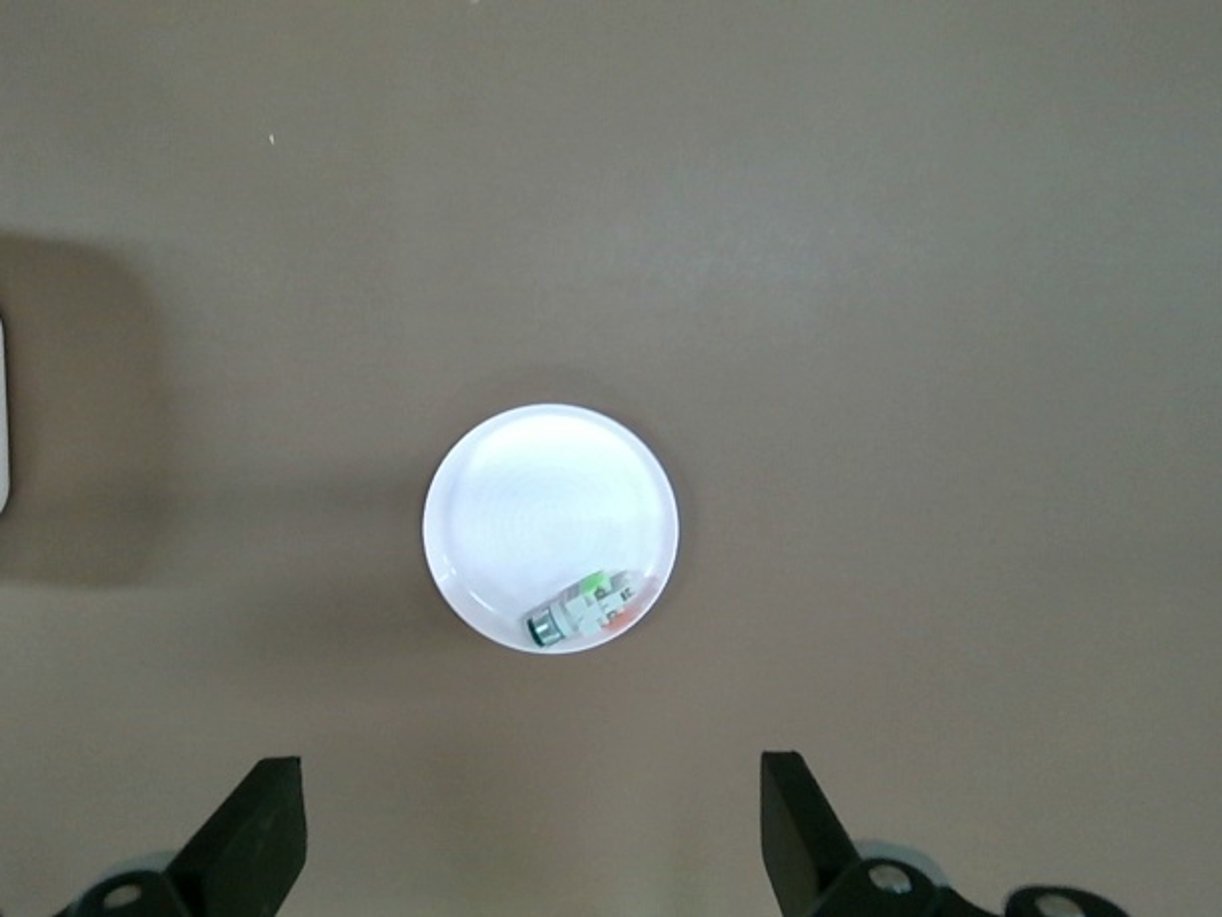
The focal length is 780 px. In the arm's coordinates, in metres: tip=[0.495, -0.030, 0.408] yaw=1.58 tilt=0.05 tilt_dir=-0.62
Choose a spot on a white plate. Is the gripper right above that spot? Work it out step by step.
White plate: at (549, 497)
Spot straight below the gripper: (580, 477)
Error right in the picture ≈ -0.023 m
Error up in the picture ≈ -0.015 m
Picture right, in the arm's axes = (cos(yaw), sin(yaw)) = (cos(1.58), sin(1.58)) = (-0.009, 1.000)
Picture up, in the arm's axes = (-sin(yaw), cos(yaw)) = (-1.000, -0.009)
Move = error right × picture right + error up × picture up = -0.023 × (-0.009, 1.000) + (-0.015) × (-1.000, -0.009) = (0.015, -0.023) m
New position = tip + move = (0.495, -0.030) + (0.015, -0.023) = (0.510, -0.053) m
Distance to move = √(0.015² + (-0.023)²) = 0.027 m
Lined up (within 0.02 m)? 0.027 ≥ 0.02, so no
